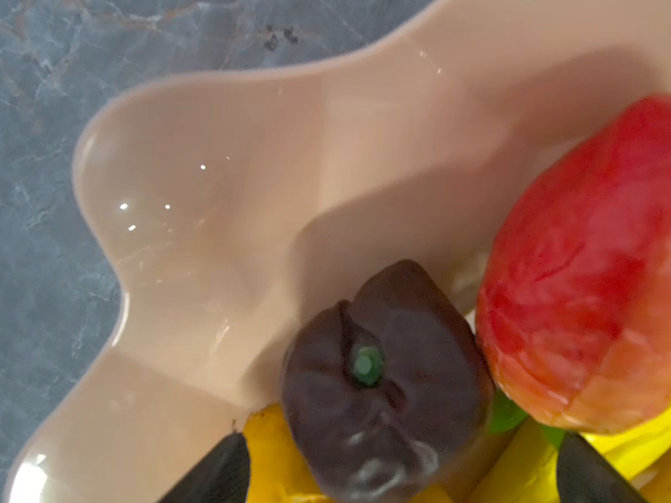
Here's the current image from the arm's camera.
| depth at the point at <655, 246> | 0.060 metres. |
| the point at <36, 130> camera depth | 0.168 metres. |
| depth at the point at <158, 310> | 0.114 metres. |
